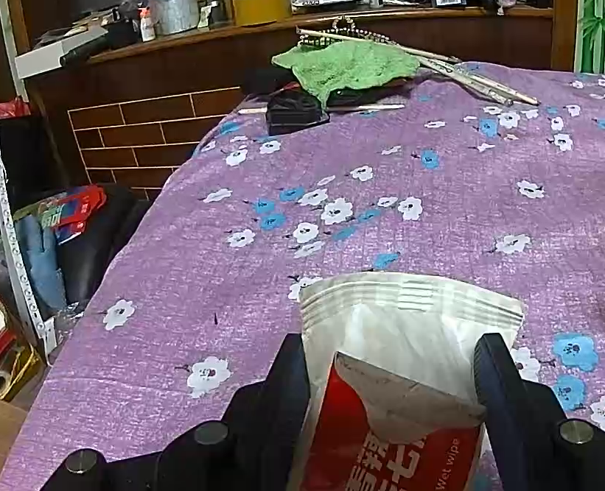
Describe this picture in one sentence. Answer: A black gripper holds a red and white packet over a purple surface with a white and blue flower pattern, with a green cloth and some sticks at the far end and a cluttered wooden shelf behind.
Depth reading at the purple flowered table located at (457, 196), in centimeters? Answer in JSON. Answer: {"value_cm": 31.6}
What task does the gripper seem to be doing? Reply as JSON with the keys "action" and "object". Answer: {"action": "holding or picking up", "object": "red and white wet wipe packet"}
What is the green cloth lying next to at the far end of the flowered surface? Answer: Some long thin sticks and dark items
